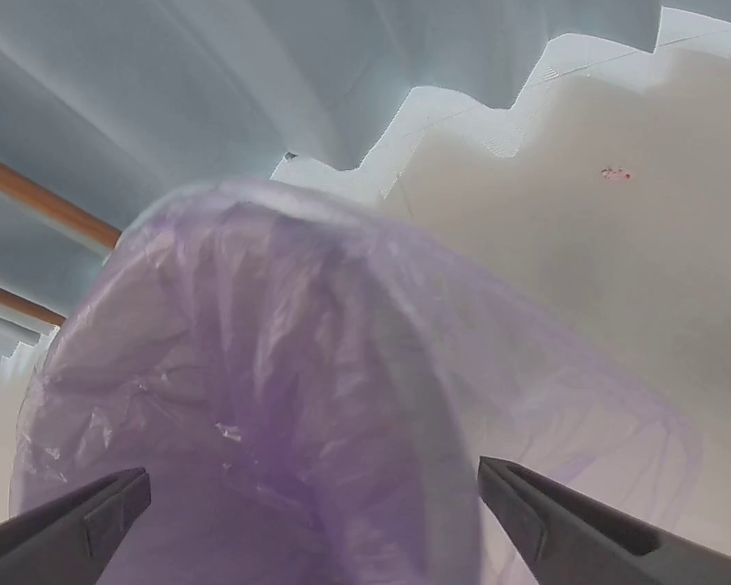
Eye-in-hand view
Input: Depth of point 429,66 from the viewer?
Output: Roughly 396 millimeters.
Input: What depth would a depth sensor at the camera report for point 508,60?
Output: Around 333 millimeters.
Input: Work out which of point 214,116 and point 230,1 is closer to the camera.
Output: Point 230,1 is closest.
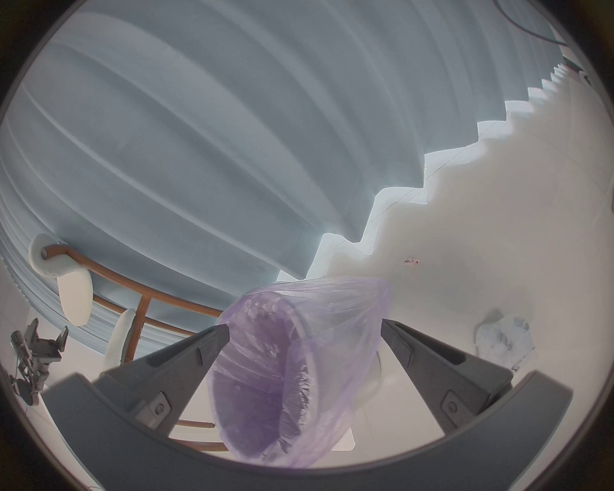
Input: Depth of point 354,189 from the viewer?
Output: Roughly 378 millimeters.
Input: What depth would a depth sensor at the camera report for point 164,227?
Output: Around 340 millimeters.
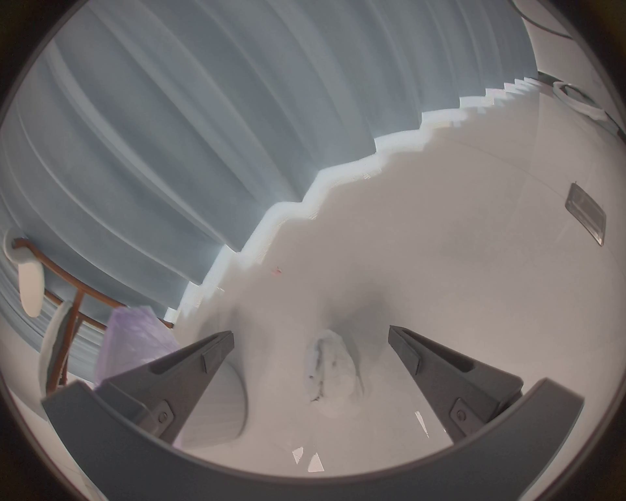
Input: Depth of point 329,210 from the viewer?
Output: Roughly 411 millimeters.
Input: What depth would a depth sensor at the camera report for point 217,196?
Output: Around 382 millimeters.
